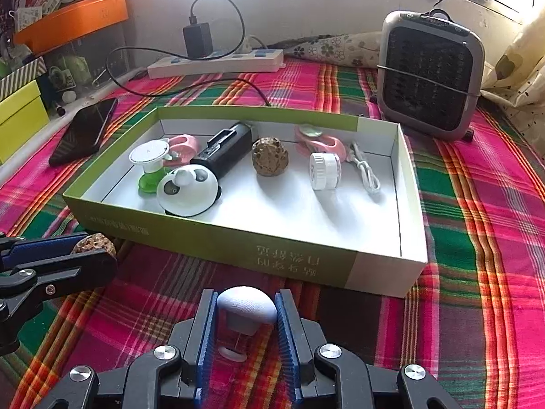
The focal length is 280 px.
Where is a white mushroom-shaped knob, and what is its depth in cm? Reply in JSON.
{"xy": [249, 307], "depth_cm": 10.6}
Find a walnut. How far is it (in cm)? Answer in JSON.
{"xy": [269, 154], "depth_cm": 20.4}
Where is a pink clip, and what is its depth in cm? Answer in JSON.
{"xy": [185, 146], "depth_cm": 23.3}
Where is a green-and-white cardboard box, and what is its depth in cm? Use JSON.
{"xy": [346, 237], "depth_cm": 17.4}
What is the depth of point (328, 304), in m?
0.147
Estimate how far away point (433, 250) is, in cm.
15.8
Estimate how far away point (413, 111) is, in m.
0.245
